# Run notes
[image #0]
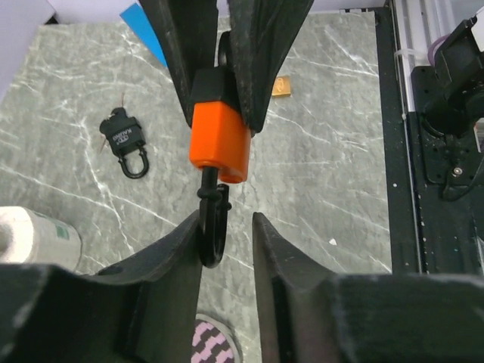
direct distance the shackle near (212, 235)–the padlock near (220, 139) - 39 mm.
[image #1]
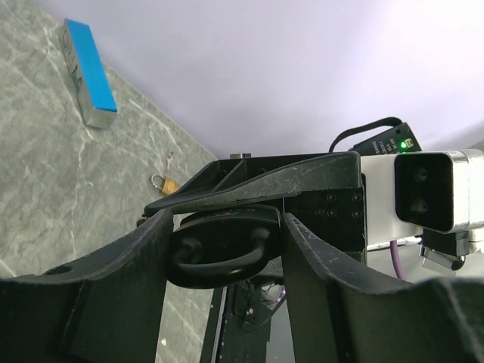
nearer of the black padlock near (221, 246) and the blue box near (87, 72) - The black padlock.
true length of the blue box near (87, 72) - 198 mm.
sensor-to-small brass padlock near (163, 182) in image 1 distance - 570 mm.
